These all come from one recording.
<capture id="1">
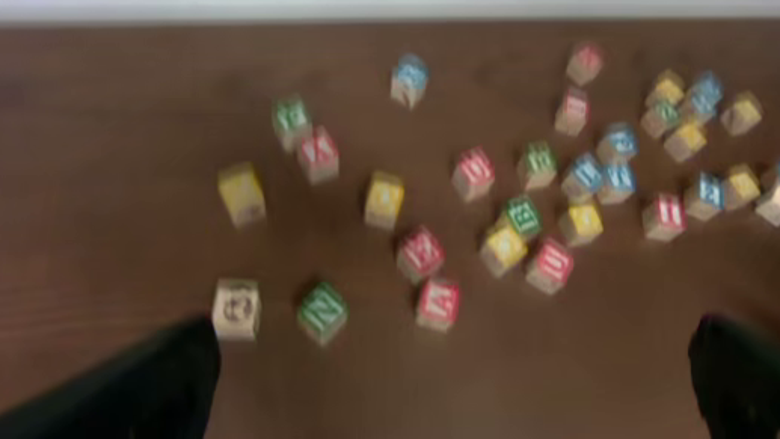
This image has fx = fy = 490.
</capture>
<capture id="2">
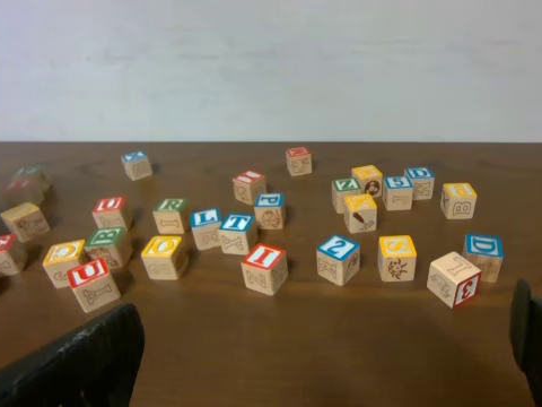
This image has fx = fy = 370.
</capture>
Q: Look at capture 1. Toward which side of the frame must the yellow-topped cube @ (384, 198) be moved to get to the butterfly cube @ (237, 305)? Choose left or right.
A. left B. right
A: A
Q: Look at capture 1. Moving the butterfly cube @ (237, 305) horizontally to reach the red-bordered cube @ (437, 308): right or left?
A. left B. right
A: B
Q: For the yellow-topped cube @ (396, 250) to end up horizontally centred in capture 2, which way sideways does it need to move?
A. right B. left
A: B
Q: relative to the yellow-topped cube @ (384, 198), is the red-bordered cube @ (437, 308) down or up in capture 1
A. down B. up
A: A
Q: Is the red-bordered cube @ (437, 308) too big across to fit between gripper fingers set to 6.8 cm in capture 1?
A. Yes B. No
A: B
